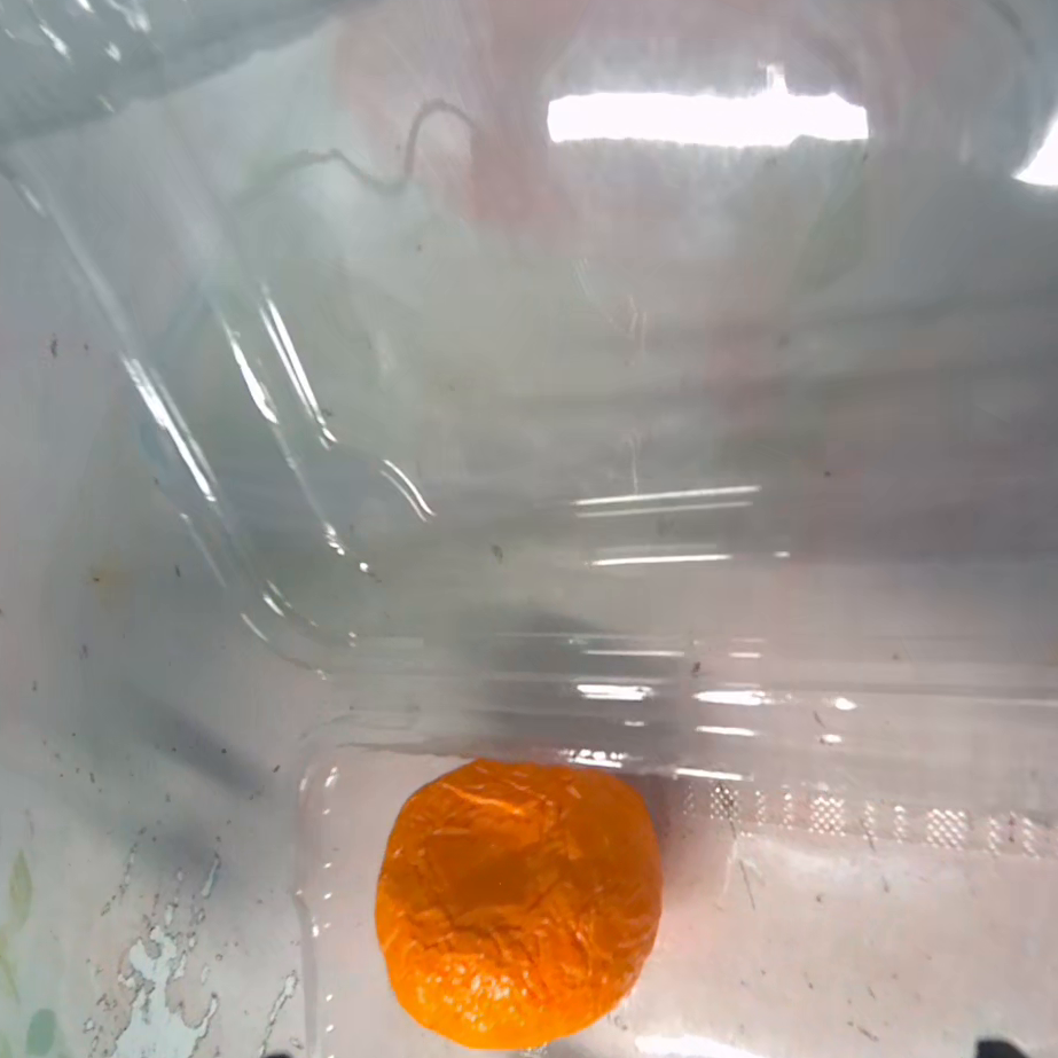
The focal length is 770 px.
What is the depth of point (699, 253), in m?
0.17
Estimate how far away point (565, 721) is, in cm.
19.4
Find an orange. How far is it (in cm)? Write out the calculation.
Location: (518, 885)
Edges: (378, 898), (659, 916)
Span in pixels = sqrt((659 - 378)^2 + (916 - 898)^2) = 282 px
Real span ≈ 5.2 cm
Distance = focal length * real span / span in pixels = 770 * 5.2 / 282 = 14.2 cm
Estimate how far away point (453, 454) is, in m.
0.21
